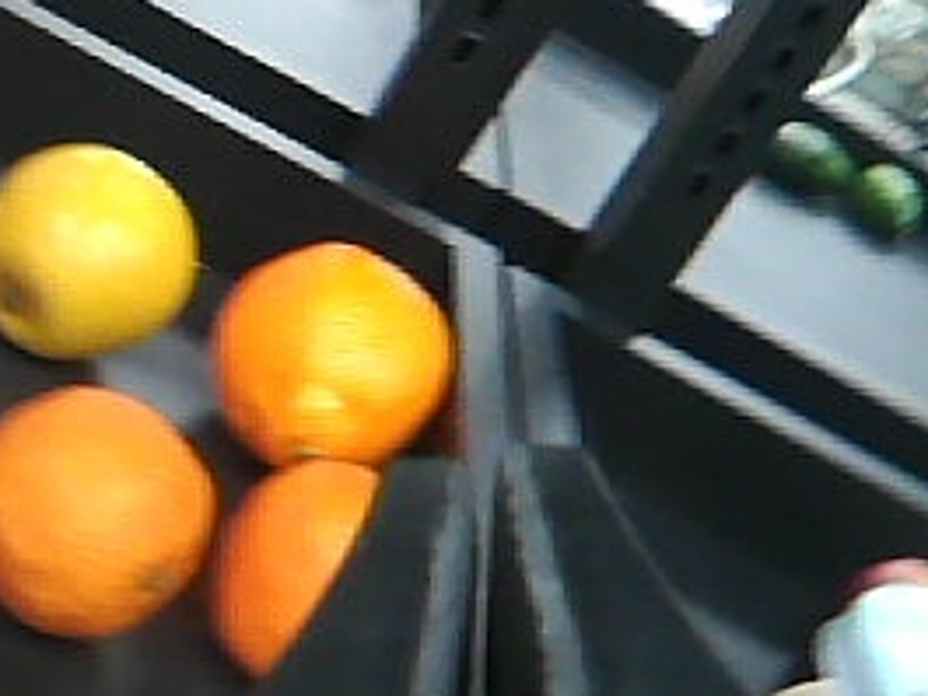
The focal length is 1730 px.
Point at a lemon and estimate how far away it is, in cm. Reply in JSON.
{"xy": [85, 239], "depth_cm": 65.1}
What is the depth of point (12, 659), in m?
0.531
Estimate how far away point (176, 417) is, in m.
0.702
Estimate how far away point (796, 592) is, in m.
0.882
